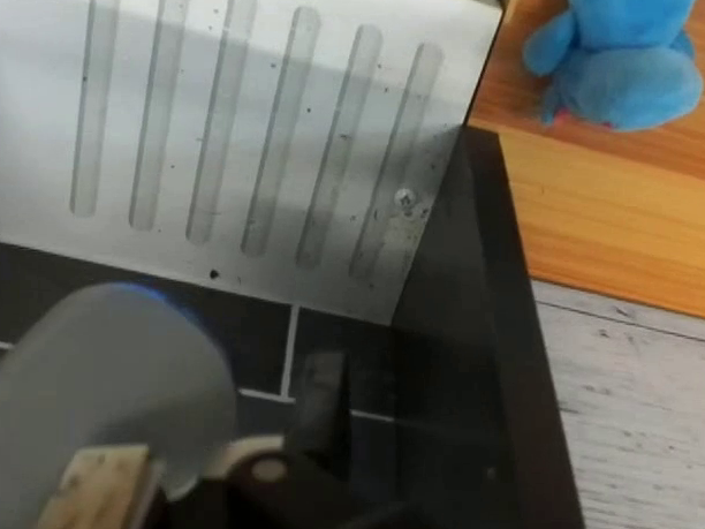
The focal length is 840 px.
Which is nearest the camera out of the spot at pixel 332,365 and the spot at pixel 415,17?
=> the spot at pixel 332,365
If I'm looking through this camera, how far away is the spot at pixel 237,142 in centimetres? No need to be exact.
=> 31cm
So how far away from us is the spot at pixel 214,17 in this picture in centimetres? No need to be exact.
=> 29cm
Could you estimate how far the spot at pixel 361,4 is from the camera in centimetres? No need to be exact.
=> 28cm
How far away does the spot at pixel 389,104 sit from the point where this was shot in centimetres? No need to be exact.
=> 30cm
